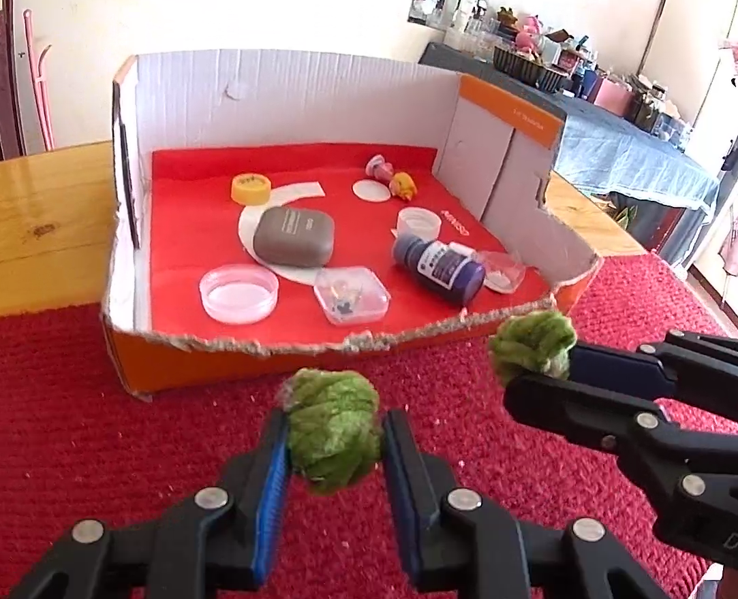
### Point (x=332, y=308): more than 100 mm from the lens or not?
Yes.

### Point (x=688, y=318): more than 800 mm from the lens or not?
No.

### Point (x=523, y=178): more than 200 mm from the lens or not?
Yes.

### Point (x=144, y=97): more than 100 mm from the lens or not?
Yes.

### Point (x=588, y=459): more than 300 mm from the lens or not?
No.

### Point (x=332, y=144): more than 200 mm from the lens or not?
Yes.

